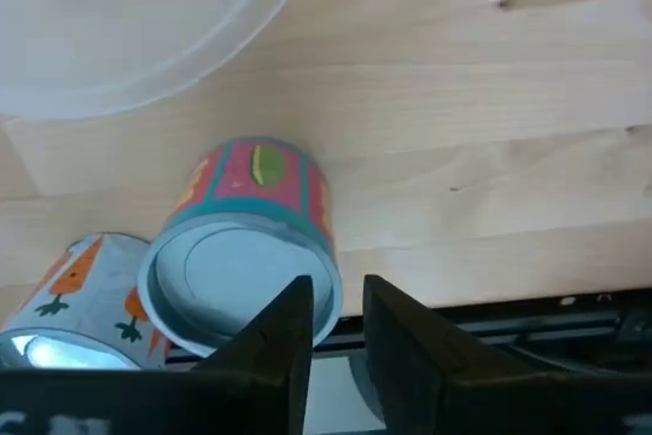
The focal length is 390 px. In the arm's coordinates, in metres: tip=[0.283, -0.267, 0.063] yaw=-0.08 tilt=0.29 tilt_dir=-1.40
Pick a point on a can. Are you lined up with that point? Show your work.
Can: pixel (245, 237)
Going straight down, the gripper lands at: (327, 249)
Gap right in the image ≈ -0.025 m
Gap up in the image ≈ 0.004 m
Image right, in the arm's axes = (cos(yaw), sin(yaw)) = (cos(-0.08), sin(-0.08)) = (0.997, -0.080)
Image up, in the arm's axes = (-sin(yaw), cos(yaw)) = (0.080, 0.997)
Move = gap right × image right + gap up × image up = -0.025 × (0.997, -0.080) + 0.004 × (0.080, 0.997) = (-0.025, 0.006) m
New position = tip + move = (0.283, -0.267) + (-0.025, 0.006) = (0.258, -0.261) m
Distance to move = √((-0.025)² + 0.006²) = 0.026 m
Lined up (within 0.02 m)? 0.026 ≥ 0.02, so no
